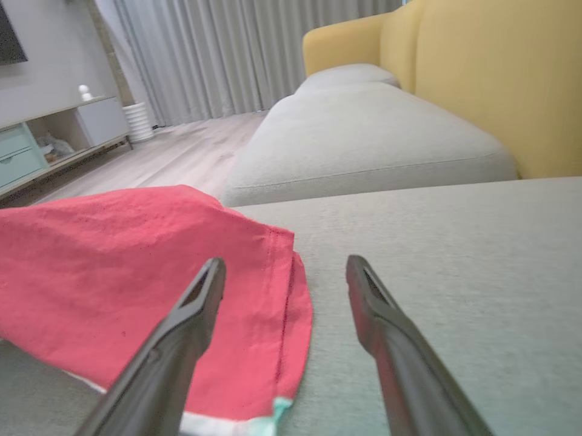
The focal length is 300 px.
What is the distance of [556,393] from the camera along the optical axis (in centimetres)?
13.6

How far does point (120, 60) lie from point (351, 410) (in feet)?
13.662

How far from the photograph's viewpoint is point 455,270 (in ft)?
0.717

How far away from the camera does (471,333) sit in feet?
0.560

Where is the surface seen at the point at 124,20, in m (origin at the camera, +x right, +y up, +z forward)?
(-1.878, 2.234, 3.410)

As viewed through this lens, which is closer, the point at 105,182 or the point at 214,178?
the point at 214,178

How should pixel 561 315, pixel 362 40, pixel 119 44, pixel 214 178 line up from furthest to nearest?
pixel 119 44 → pixel 362 40 → pixel 214 178 → pixel 561 315

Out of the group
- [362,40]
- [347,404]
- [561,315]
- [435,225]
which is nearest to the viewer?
[347,404]

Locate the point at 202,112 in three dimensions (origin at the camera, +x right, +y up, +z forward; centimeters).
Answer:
(-110.4, 130.7, 377.4)

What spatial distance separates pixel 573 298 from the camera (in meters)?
0.182

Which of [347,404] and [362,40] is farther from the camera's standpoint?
[362,40]

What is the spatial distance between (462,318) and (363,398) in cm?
8.2

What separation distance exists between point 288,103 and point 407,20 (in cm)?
78.3

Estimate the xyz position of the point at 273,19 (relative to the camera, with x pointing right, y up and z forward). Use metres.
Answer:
(-0.184, 2.072, 3.254)

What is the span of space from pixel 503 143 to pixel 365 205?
47.7 centimetres

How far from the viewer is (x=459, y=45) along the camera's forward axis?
2.840 feet

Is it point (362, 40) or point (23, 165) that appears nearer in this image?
point (23, 165)

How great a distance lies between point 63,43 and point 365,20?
2641 mm

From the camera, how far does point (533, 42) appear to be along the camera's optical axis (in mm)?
522

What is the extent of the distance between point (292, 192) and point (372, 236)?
1.019ft

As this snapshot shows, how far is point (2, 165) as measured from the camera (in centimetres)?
176.4

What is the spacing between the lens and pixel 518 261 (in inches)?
8.58

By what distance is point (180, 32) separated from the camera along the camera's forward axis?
134.00 inches
